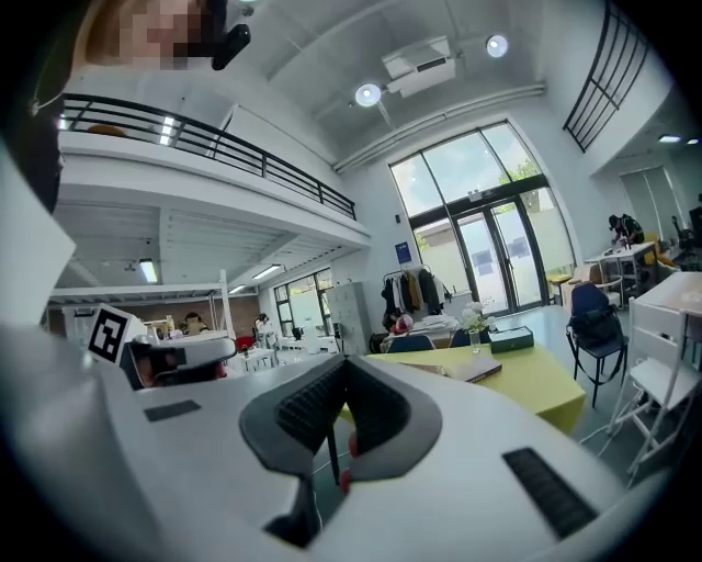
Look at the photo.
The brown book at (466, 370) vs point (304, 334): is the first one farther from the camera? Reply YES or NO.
NO
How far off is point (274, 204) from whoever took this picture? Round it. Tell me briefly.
Somewhere near 193 cm.
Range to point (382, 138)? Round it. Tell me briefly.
Somewhere near 330 cm.
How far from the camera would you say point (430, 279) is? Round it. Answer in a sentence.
That's 303 cm.
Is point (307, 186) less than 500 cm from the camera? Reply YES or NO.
YES
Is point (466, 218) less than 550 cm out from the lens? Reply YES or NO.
YES
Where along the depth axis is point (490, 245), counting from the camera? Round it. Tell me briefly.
Maybe 289 cm.
